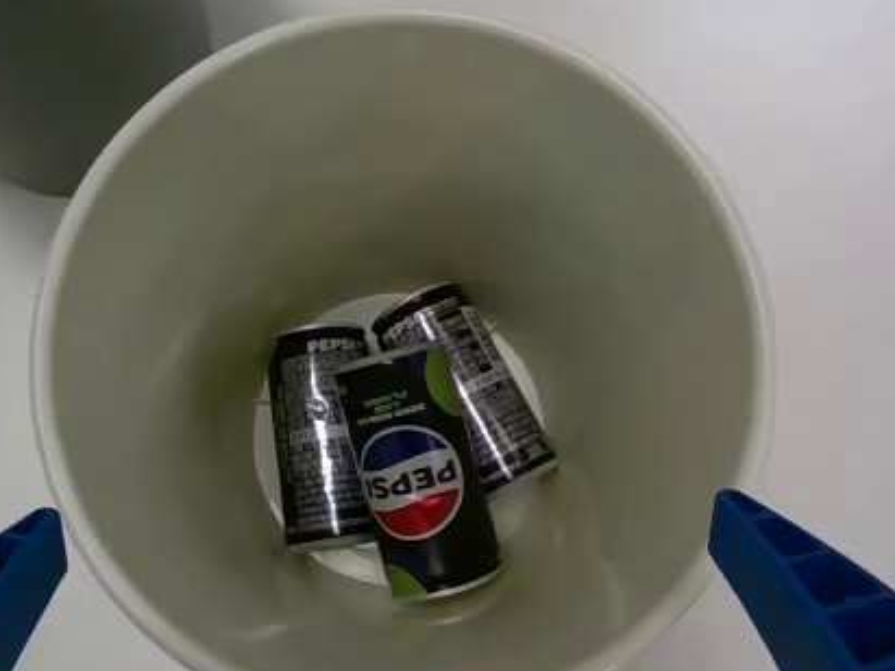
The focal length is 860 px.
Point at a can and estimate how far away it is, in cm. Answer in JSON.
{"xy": [408, 434], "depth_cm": 37.3}
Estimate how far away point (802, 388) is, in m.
0.46
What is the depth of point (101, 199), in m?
0.26
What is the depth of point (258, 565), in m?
0.35
